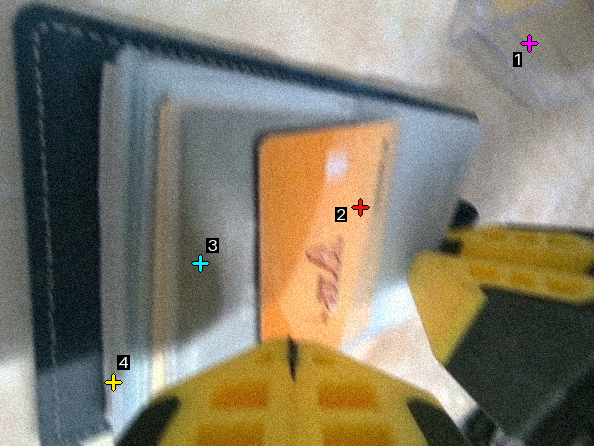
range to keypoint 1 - 169 millimetres
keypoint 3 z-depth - 94 millimetres
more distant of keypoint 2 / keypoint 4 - keypoint 2
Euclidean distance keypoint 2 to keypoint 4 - 89 millimetres
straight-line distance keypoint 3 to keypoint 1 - 181 millimetres
